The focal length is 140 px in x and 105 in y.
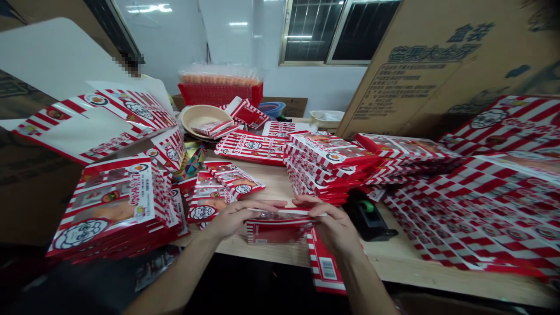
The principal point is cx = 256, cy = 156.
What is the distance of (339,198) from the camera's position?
0.422 meters

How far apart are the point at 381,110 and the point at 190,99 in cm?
90.4

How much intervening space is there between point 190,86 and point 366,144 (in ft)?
2.967

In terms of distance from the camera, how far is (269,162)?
60.7cm

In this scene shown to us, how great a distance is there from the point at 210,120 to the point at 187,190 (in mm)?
516

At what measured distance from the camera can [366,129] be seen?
465mm

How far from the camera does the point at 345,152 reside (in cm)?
32.8

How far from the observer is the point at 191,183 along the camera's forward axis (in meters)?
0.510

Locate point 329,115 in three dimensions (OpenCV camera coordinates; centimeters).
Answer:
(55.9, -41.6, 106.2)

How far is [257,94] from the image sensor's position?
0.780 meters

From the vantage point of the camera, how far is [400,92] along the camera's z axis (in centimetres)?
37.0

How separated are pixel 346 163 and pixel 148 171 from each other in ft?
1.500

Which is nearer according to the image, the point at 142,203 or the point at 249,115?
the point at 142,203

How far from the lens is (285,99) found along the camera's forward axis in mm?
1880

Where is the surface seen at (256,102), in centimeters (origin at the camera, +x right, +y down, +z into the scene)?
(-0.1, -41.6, 79.4)

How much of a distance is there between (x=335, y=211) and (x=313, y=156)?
0.574ft

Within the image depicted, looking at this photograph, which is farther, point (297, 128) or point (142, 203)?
point (297, 128)

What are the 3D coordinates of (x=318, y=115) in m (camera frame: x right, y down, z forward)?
(0.479, -0.423, 1.062)

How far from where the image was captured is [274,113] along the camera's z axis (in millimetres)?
933

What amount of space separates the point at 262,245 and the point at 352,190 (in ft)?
1.114
